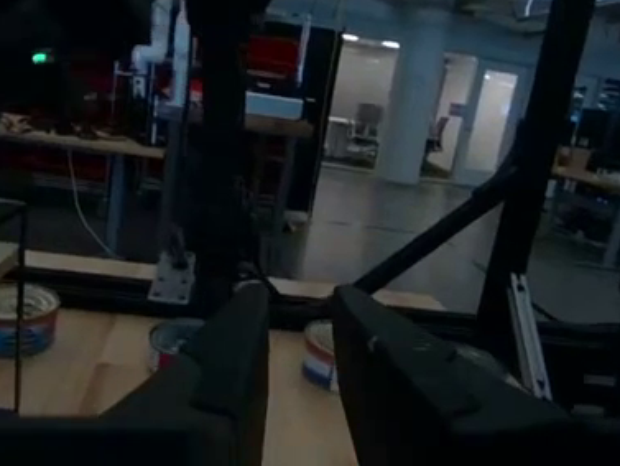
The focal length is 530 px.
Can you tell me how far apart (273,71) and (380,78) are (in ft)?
5.77

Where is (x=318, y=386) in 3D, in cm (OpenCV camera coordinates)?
(0.7, 15.5, 54.9)

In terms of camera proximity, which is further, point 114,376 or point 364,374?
point 114,376

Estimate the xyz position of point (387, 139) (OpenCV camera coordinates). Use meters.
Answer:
(0.704, -0.873, 5.028)

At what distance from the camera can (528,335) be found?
0.66 m

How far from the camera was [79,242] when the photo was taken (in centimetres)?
295.9

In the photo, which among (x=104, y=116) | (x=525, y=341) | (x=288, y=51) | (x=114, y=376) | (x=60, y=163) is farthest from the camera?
(x=288, y=51)

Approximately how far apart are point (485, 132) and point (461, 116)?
0.885 feet

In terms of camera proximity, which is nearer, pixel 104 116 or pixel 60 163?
pixel 104 116

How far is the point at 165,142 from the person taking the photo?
2.71 m

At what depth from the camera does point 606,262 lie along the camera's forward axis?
445.8 cm

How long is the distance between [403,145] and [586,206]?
5.255 ft

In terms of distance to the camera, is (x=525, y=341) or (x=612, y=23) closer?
(x=525, y=341)

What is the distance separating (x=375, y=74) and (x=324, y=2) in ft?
2.63

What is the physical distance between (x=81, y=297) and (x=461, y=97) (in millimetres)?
4975

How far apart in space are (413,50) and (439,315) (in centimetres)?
462.2

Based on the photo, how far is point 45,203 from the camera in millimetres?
3347

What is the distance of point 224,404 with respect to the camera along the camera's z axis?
0.06 meters

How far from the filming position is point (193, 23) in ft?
1.64

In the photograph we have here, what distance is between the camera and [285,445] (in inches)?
17.60

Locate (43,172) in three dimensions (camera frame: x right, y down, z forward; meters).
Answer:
(-1.723, -0.393, 3.280)

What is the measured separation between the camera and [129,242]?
10.036 ft

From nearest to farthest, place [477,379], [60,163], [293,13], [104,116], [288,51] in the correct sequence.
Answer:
[477,379] < [104,116] < [60,163] < [288,51] < [293,13]
